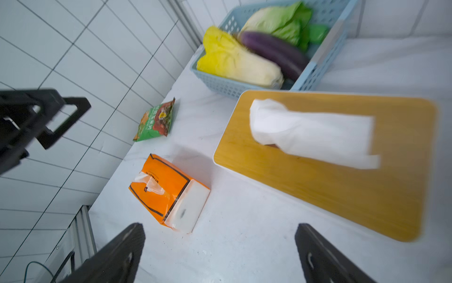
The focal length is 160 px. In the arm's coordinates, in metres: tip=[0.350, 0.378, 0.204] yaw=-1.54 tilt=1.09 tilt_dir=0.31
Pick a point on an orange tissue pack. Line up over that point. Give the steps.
Orange tissue pack: pixel (159, 189)
Spot straight below the gripper: (280, 242)
Error right in the picture: about -0.184 m
Error up in the picture: about 0.076 m
Picture right, in the arm's axes = (cos(yaw), sin(yaw)) = (cos(-1.54), sin(-1.54)) = (0.031, -1.000)
Picture up, in the arm's axes = (-sin(yaw), cos(yaw)) = (1.000, 0.031)
Move = error right * picture right + error up * picture up = -0.184 * (0.031, -1.000) + 0.076 * (1.000, 0.031) = (0.070, 0.186) m
Target = tip + move = (0.350, 0.378) + (0.070, 0.186) = (0.420, 0.564) m
Distance to move = sqrt(0.070^2 + 0.186^2) = 0.199 m
Lined up to begin with (within 0.02 m)? 0.199 >= 0.02, so no
